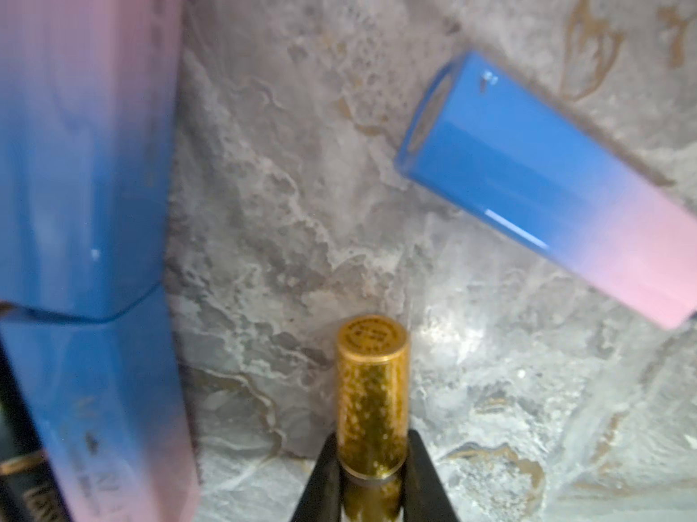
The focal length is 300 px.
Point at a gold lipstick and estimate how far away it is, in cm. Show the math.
Pixel: (387, 408)
Endpoints: (337, 425), (407, 426)
Apparent size = √((407 - 337)² + (426 - 425)²) = 70 px
Physical size ≈ 1.7 cm
Distance = focal length × physical size / apparent size = 300 × 1.7 / 70 = 7.3 cm
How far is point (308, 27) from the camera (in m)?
0.06
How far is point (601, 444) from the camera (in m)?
0.11
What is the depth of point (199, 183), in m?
0.06
